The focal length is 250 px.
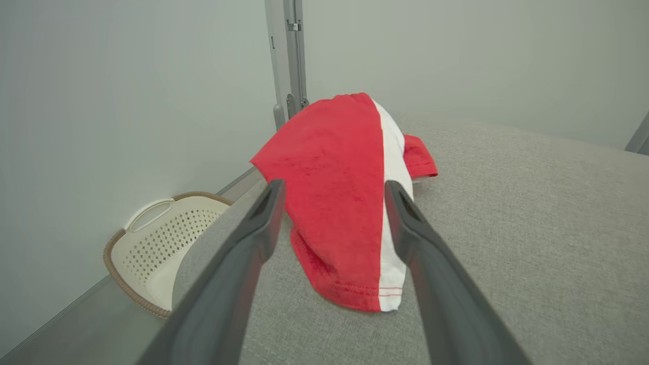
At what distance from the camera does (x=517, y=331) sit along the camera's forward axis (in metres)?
0.168

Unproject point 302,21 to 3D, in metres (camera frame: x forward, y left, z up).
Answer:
(0.821, 0.067, 0.514)

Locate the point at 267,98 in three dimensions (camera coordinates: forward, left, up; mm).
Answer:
(845, 189, 259)

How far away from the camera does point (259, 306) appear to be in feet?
0.668

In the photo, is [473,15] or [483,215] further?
[473,15]

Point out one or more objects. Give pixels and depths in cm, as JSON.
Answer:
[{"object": "garment", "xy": [339, 192], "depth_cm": 22.7}, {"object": "basket", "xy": [161, 239], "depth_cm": 60.0}]

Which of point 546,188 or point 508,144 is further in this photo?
point 508,144

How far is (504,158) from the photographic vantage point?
329mm

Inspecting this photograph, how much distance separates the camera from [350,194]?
22.5cm

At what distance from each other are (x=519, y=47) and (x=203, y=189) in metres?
0.900

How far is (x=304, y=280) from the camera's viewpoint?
8.37 inches

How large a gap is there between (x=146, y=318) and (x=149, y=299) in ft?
0.188

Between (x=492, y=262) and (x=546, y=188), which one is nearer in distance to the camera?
(x=492, y=262)

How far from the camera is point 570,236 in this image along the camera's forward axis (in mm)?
219

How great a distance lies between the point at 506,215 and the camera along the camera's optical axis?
0.245 metres

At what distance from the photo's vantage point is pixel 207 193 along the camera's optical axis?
0.622 metres

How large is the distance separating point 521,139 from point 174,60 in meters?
0.671

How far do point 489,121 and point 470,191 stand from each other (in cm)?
55.2
